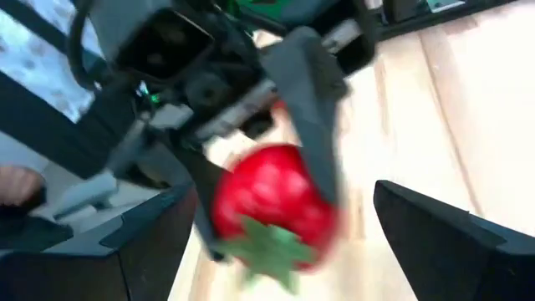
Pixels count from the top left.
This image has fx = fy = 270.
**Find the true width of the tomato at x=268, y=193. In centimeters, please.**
4 centimeters

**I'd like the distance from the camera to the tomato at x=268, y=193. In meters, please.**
0.12 meters

